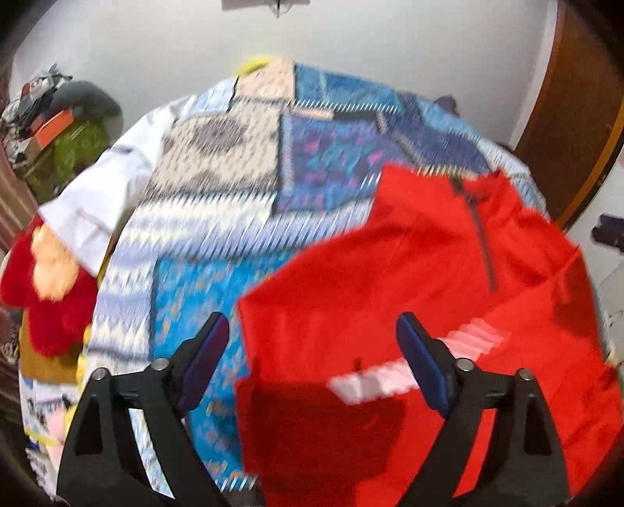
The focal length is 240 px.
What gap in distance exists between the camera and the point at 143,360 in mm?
173

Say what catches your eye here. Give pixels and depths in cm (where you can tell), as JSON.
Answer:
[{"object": "red zip-neck shirt", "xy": [390, 281], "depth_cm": 23.0}, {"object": "patchwork bedspread", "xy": [234, 168], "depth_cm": 33.8}, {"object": "red plush toy", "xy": [43, 289]}, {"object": "white cloth", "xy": [105, 195]}]

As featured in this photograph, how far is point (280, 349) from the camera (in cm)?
22.3

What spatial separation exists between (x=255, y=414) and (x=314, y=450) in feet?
0.207

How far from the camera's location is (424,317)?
0.685 ft

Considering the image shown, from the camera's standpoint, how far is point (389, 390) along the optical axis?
0.600 feet

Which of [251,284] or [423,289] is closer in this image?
[423,289]

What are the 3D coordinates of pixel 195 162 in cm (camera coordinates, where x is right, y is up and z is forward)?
(-18.9, 14.5, 33.6)

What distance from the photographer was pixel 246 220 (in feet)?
0.922

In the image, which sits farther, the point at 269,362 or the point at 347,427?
the point at 269,362

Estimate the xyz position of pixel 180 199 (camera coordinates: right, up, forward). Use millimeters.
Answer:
(-189, 75, 300)

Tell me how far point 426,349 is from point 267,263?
0.202 meters

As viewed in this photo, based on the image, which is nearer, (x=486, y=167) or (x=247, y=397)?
(x=247, y=397)

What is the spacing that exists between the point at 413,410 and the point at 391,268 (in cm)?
14.2

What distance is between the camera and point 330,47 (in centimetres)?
90.9

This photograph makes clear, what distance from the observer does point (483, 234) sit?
0.733 ft

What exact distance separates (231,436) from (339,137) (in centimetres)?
48.4

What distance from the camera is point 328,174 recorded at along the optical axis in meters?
0.331
